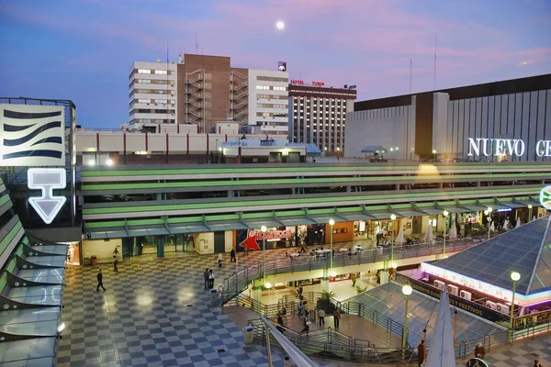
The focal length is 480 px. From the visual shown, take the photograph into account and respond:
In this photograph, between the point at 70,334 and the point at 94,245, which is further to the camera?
the point at 94,245

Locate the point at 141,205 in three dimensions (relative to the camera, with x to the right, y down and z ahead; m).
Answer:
(-10.80, 1.82, 38.69)

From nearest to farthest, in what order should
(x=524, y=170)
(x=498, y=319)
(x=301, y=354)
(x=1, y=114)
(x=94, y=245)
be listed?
(x=301, y=354)
(x=498, y=319)
(x=1, y=114)
(x=94, y=245)
(x=524, y=170)

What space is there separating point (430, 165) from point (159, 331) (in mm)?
37396

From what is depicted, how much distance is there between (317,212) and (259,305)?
18180 millimetres

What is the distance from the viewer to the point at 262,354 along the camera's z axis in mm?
21500

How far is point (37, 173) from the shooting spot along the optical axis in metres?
32.0

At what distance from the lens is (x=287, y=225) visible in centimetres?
4228

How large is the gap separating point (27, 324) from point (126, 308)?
11299 mm

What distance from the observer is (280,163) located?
44.7 meters

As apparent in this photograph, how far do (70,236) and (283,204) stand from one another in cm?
1839

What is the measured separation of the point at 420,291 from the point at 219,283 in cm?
1340

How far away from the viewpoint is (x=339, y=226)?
47.2 m

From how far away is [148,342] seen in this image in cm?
2250

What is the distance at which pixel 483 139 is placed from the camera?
6581 cm

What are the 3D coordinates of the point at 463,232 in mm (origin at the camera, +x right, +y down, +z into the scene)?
(20958, 5483, 53438)

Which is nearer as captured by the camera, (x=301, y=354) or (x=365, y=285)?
(x=301, y=354)

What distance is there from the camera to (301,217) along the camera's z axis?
4459 cm

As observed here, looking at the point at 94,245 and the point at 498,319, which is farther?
the point at 94,245

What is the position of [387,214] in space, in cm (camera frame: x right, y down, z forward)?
(1125, 310, 4828)

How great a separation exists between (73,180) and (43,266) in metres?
12.2

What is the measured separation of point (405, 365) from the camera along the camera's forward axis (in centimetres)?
2220

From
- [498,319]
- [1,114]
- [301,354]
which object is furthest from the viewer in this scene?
[1,114]
